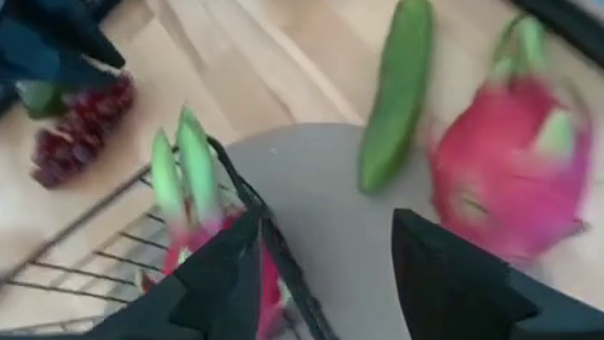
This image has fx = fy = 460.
### Which is farther from the robot gripper's fingertips: the green cucumber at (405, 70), or the pink dragon fruit at (509, 155)?
the green cucumber

### The pink dragon fruit at (509, 155) is the target. Which way does the basket at (79, 276) have to move in the image to reach it, right or left?
right

### Does the basket at (79, 276) lie farther from the camera than the pink dragon fruit at (509, 155), or closer to it?
farther

